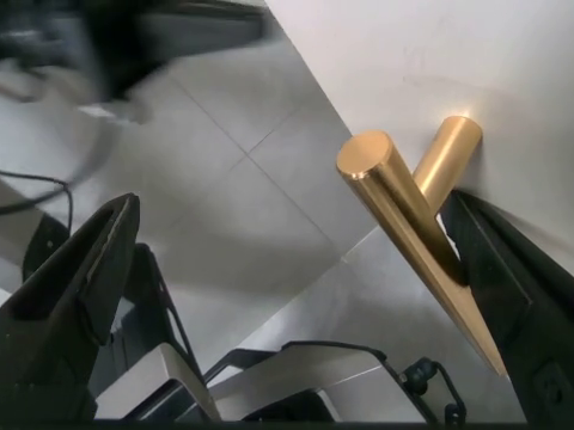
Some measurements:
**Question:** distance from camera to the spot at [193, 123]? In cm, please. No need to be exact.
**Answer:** Approximately 64 cm

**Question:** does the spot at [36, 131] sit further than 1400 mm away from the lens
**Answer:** Nope

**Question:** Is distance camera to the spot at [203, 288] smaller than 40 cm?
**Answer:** Nope

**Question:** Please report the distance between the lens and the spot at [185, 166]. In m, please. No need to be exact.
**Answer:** Approximately 0.68 m

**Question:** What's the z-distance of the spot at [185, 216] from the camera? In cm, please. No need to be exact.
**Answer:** Approximately 74 cm

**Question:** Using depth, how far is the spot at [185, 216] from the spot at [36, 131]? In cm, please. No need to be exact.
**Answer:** Approximately 28 cm

